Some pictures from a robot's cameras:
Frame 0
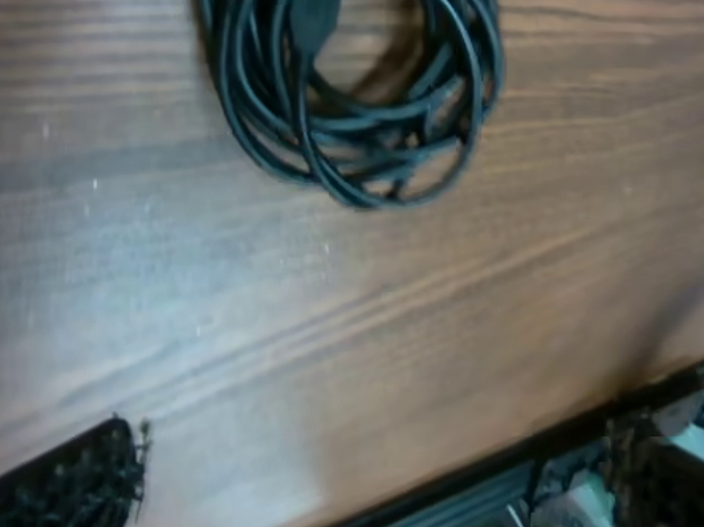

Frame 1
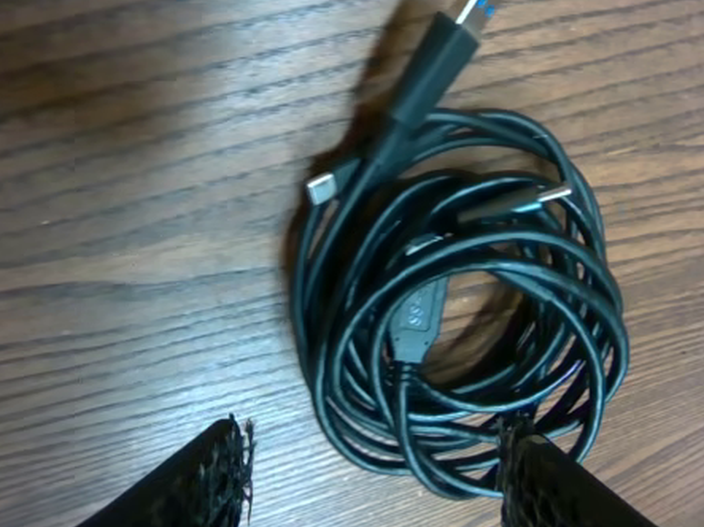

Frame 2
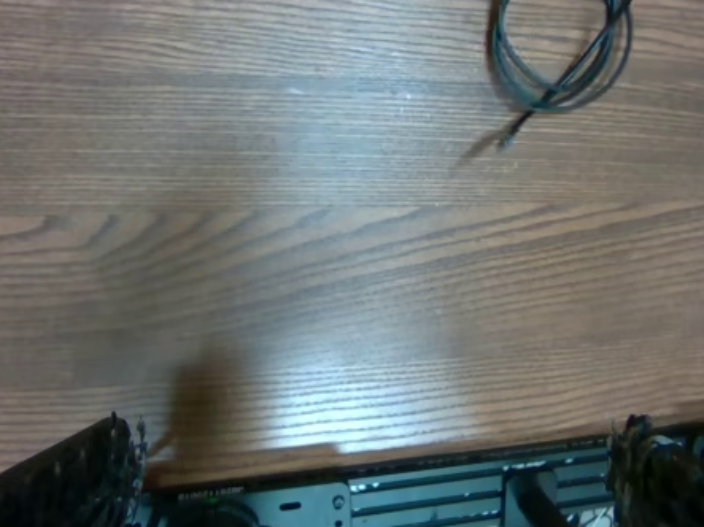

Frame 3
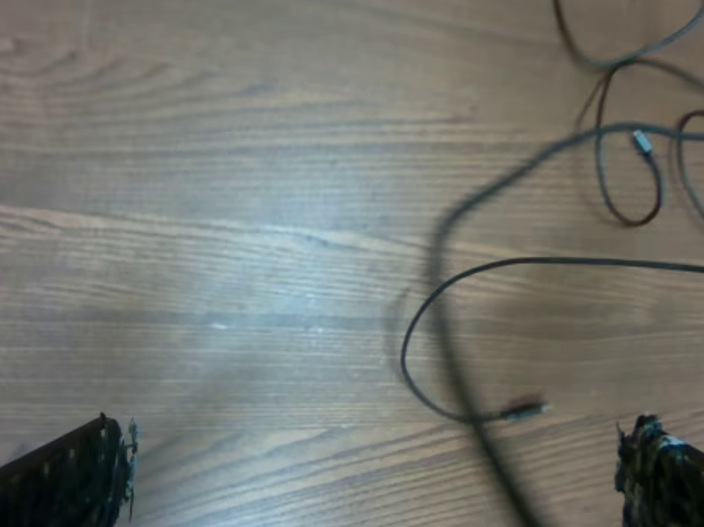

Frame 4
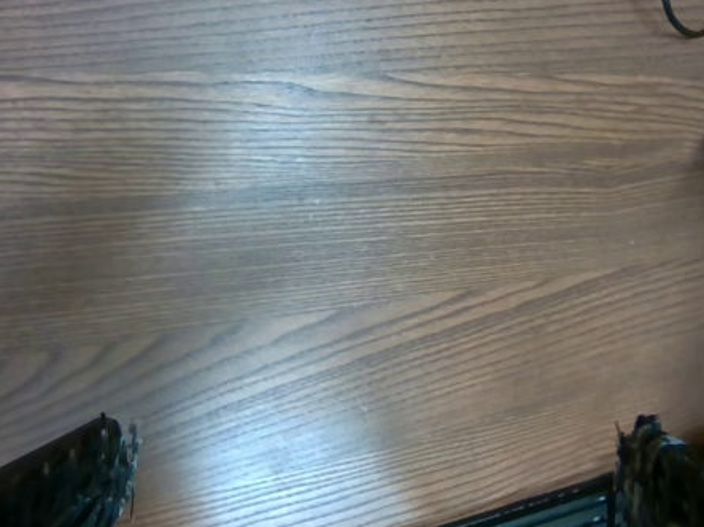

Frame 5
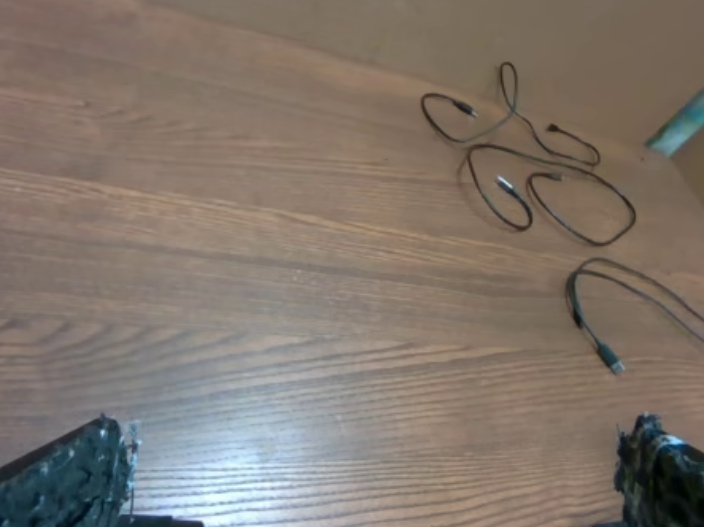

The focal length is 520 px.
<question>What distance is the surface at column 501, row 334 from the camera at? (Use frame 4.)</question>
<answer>Roughly 42.0 cm.</answer>
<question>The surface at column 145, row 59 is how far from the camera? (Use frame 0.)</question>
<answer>The camera is 17.1 cm from the surface at column 145, row 59.</answer>
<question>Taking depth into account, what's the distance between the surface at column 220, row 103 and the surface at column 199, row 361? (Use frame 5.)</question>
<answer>I'd say 36.3 cm.</answer>
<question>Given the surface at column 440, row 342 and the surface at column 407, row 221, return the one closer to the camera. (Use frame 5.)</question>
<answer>Pretty sure it's the surface at column 440, row 342.</answer>
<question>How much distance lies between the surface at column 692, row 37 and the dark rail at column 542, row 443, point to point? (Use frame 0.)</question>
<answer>I'd say 31.6 cm.</answer>
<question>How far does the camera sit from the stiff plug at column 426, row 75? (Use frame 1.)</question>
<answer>It's roughly 11.7 cm from the lens.</answer>
